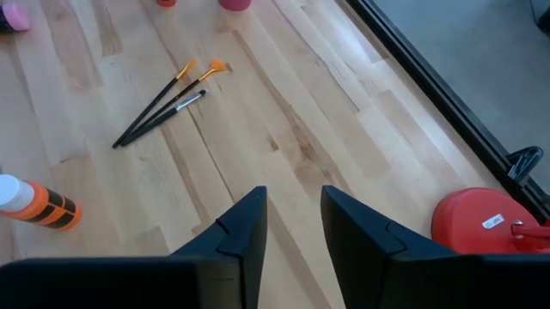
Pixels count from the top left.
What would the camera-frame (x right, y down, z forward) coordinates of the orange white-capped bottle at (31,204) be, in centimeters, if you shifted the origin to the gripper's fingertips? [-22.2, 2.7, 13.2]
